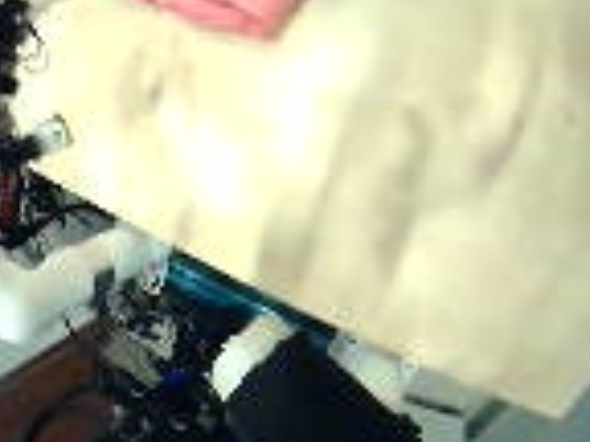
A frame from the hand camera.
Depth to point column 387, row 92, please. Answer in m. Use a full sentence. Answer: From the lens, point column 387, row 92 is about 0.336 m away.
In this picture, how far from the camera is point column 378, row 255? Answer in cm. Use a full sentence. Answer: Relative to the camera, point column 378, row 255 sits at a depth of 39.3 cm.
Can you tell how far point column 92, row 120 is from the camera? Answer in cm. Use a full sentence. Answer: The distance between the lens and point column 92, row 120 is 44.9 cm.
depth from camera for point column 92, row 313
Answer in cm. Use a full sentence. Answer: From where the picture was taken, point column 92, row 313 is about 157.8 cm away.
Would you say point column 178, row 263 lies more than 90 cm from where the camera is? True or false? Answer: False.
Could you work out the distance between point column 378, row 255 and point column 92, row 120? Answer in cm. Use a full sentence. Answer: Point column 378, row 255 and point column 92, row 120 sit about 50.9 cm from each other.
